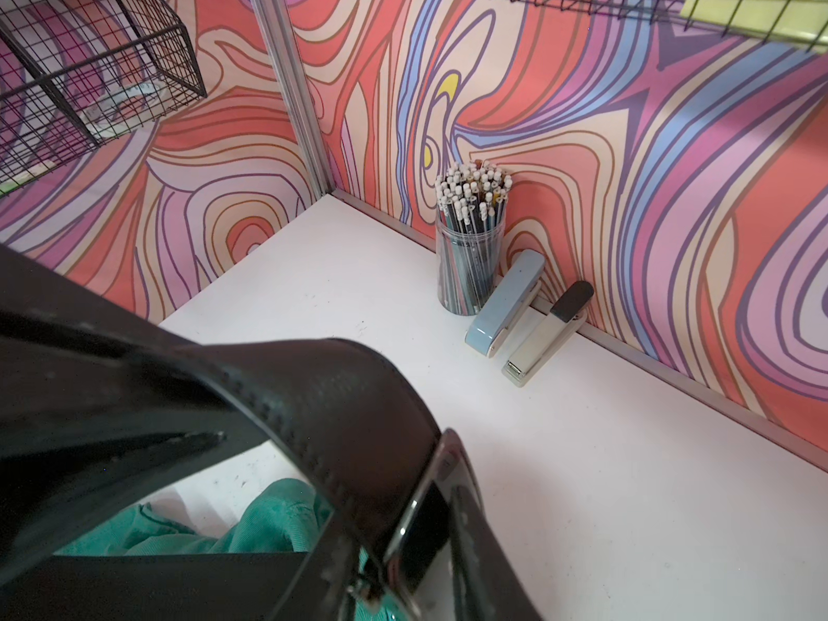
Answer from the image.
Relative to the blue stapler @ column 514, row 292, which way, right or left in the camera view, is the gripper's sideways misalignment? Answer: left
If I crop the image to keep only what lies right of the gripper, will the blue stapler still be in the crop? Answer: yes
